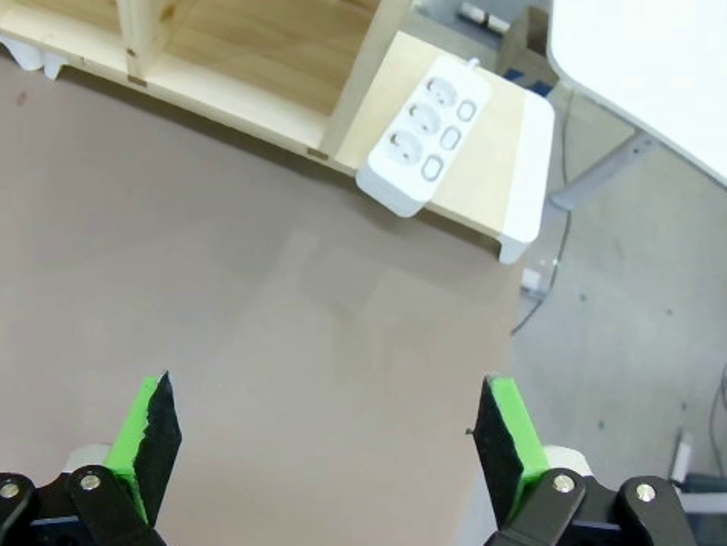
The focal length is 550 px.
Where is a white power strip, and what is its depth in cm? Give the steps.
Location: (411, 161)
Endpoints: (398, 112), (458, 152)
Span in pixels = sqrt((458 - 398)**2 + (152 - 112)**2) = 72 px
True span ~ 6.9 cm
Depth = focal length * true span / span in pixels = 550 * 6.9 / 72 = 52.7 cm
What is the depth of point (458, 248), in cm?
58.4
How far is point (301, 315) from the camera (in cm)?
52.8
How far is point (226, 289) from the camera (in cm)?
52.3
